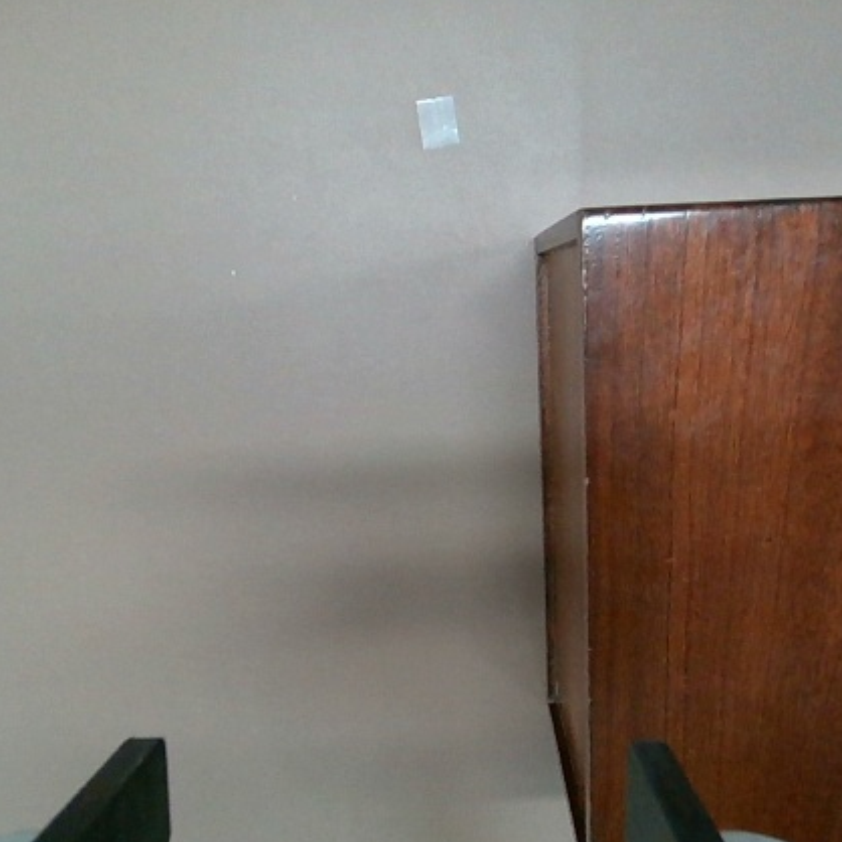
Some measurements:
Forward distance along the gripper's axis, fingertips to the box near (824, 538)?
Estimated 18 cm.
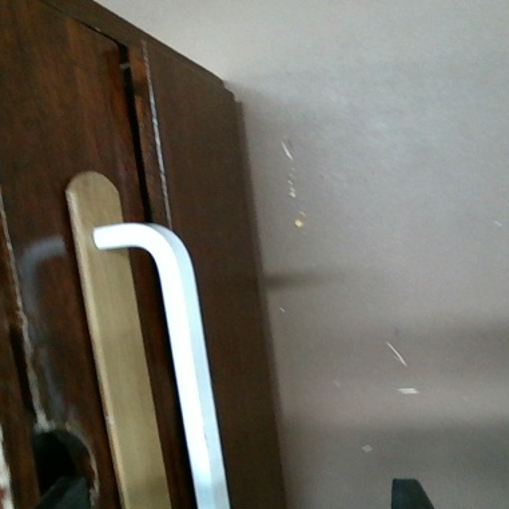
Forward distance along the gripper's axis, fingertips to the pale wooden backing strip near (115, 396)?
Estimated 2 cm.
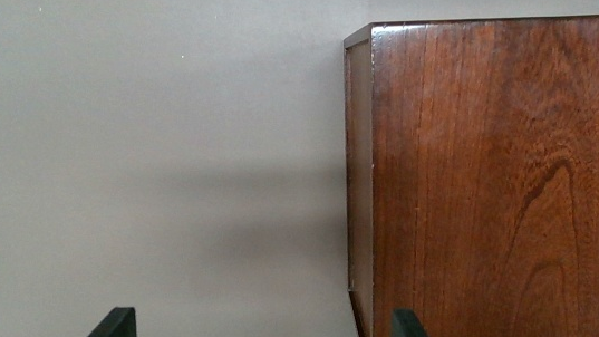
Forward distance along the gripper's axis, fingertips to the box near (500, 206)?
Estimated 20 cm.
